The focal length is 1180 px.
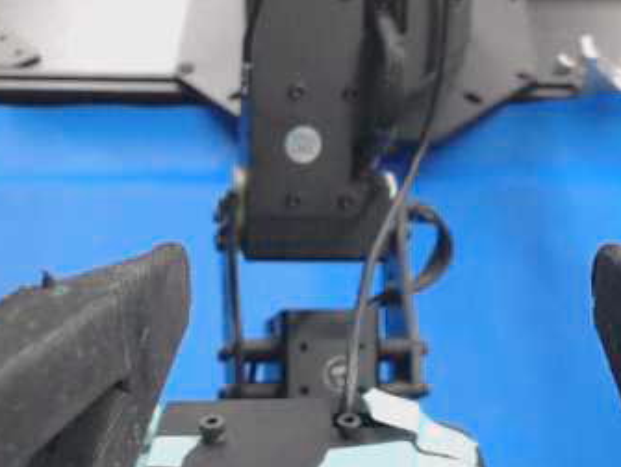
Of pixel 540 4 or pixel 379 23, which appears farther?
pixel 540 4

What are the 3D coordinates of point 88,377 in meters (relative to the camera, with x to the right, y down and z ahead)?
(-0.024, 0.016, 0.129)

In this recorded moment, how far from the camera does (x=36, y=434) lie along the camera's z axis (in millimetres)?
116

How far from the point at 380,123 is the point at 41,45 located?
1.404ft

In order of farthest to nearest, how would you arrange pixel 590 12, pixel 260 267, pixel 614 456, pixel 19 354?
pixel 590 12 > pixel 260 267 > pixel 614 456 > pixel 19 354

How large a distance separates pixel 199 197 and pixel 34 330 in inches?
18.91

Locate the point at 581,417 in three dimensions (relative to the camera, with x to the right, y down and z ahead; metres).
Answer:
(0.114, 0.078, 0.495)

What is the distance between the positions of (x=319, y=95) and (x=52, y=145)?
1.071ft

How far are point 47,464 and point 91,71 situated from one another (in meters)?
0.54

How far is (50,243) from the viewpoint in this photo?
1.898 feet

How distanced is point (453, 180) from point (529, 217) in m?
0.04

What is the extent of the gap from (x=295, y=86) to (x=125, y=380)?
199mm

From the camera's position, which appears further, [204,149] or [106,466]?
[204,149]

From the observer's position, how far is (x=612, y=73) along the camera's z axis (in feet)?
2.09

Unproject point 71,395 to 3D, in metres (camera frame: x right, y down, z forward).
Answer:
(-0.025, 0.017, 0.124)

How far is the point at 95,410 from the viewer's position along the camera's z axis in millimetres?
143

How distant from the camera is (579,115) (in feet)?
2.06

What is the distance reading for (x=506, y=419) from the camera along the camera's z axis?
495 millimetres

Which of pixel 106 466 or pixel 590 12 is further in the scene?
pixel 590 12

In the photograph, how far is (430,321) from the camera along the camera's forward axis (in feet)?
1.76

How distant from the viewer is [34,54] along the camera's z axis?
2.289 feet

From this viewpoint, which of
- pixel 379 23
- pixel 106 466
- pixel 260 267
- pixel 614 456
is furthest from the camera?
pixel 260 267

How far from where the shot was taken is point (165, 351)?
0.517 ft
